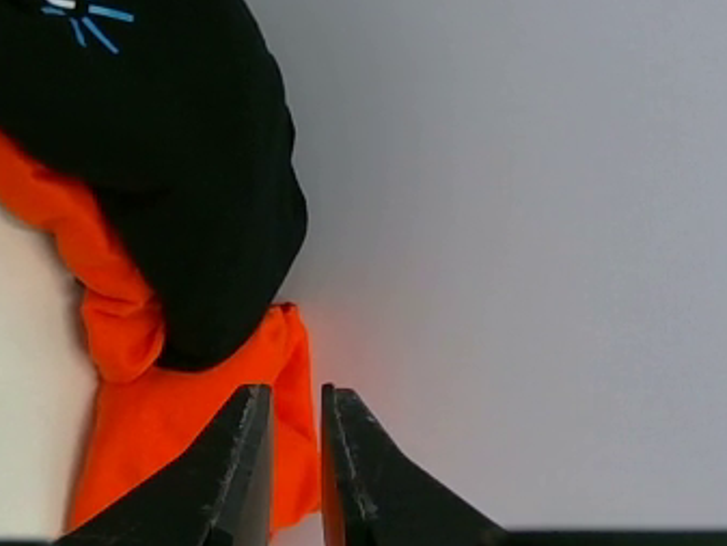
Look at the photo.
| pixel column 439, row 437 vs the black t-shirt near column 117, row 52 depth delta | 5.1 inches |
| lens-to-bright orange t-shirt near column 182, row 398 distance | 16.9 inches |
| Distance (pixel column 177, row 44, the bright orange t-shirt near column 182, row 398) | 6.9 inches |
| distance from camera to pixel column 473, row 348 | 19.4 inches |
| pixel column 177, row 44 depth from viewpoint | 15.3 inches |
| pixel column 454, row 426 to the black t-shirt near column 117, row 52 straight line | 10.9 inches |
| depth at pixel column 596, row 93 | 18.5 inches |
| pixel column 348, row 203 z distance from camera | 20.7 inches |
